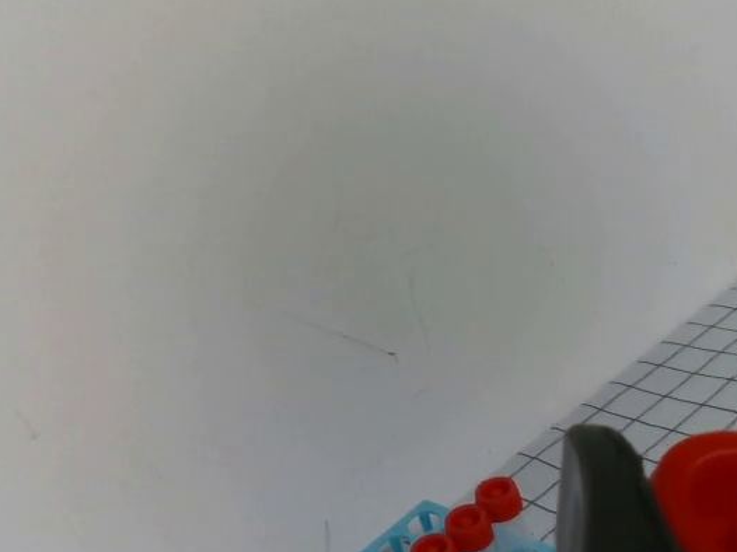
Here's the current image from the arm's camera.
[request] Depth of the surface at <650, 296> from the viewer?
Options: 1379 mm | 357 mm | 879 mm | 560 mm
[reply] 879 mm
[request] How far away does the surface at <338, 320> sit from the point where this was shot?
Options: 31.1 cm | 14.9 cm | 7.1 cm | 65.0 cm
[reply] 65.0 cm
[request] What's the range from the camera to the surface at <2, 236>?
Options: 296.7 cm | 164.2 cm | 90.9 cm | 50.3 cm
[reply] 50.3 cm
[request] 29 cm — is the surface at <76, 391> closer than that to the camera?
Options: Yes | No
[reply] No
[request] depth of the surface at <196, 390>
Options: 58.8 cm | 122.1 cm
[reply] 58.8 cm
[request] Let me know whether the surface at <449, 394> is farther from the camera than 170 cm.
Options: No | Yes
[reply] No
